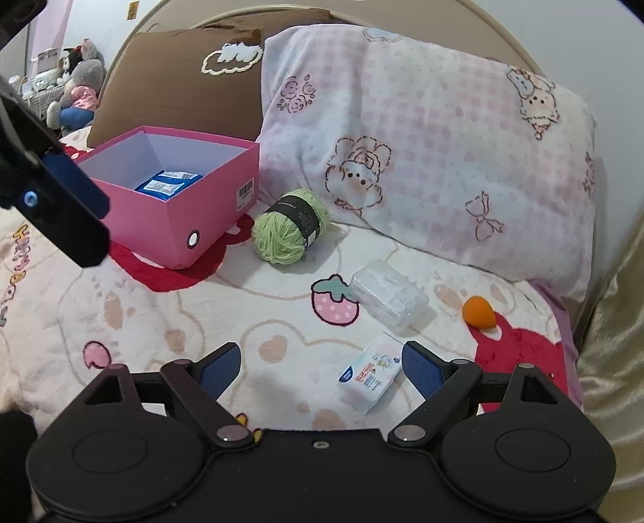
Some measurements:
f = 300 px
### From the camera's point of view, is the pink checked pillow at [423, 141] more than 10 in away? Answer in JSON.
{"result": true}

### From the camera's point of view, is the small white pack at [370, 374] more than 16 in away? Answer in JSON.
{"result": false}

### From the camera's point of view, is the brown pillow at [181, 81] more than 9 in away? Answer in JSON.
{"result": true}

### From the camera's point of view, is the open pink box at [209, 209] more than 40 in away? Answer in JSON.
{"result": false}

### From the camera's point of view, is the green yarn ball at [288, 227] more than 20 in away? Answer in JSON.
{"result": false}

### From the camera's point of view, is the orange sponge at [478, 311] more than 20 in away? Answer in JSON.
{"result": false}

